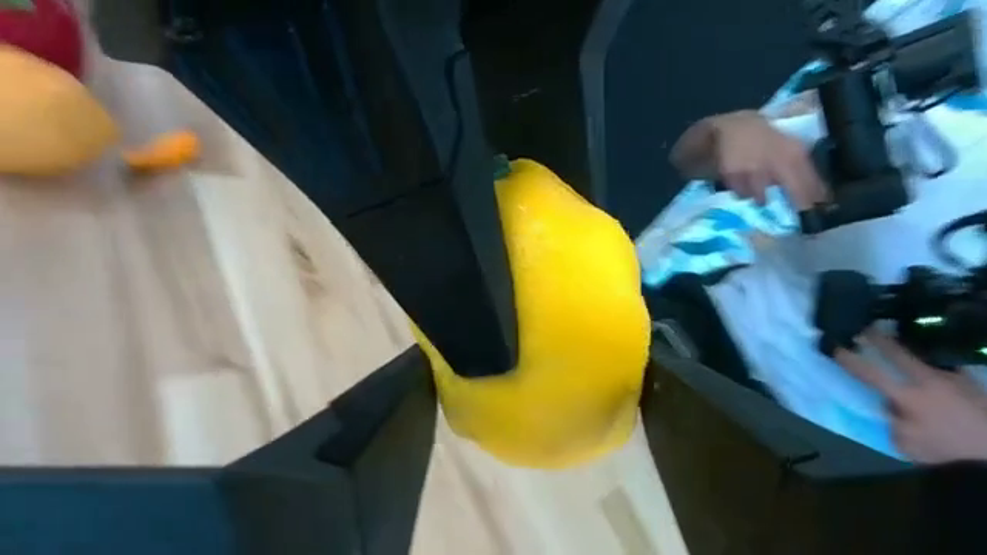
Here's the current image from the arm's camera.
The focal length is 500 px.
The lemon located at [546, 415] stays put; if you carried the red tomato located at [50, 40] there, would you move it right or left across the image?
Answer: right
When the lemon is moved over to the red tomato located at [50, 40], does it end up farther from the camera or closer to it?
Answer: farther
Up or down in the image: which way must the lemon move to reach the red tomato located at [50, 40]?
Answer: up
